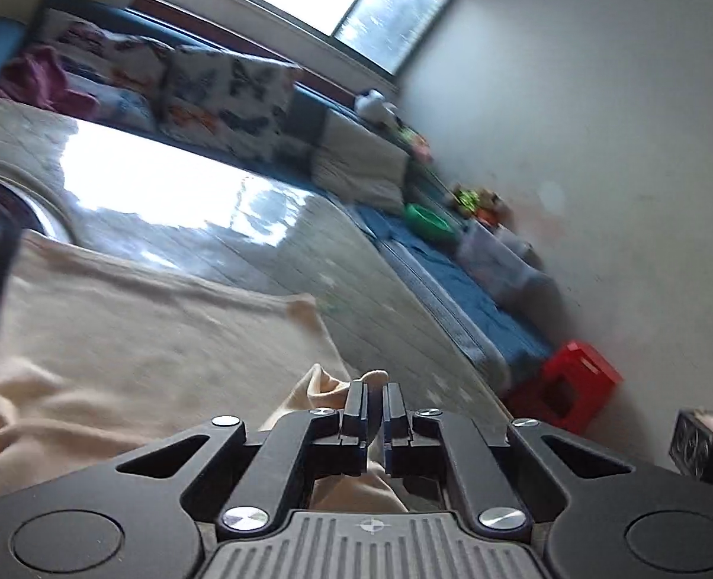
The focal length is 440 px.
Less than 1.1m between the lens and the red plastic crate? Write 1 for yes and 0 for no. 0
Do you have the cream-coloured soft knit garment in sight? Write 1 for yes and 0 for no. 1
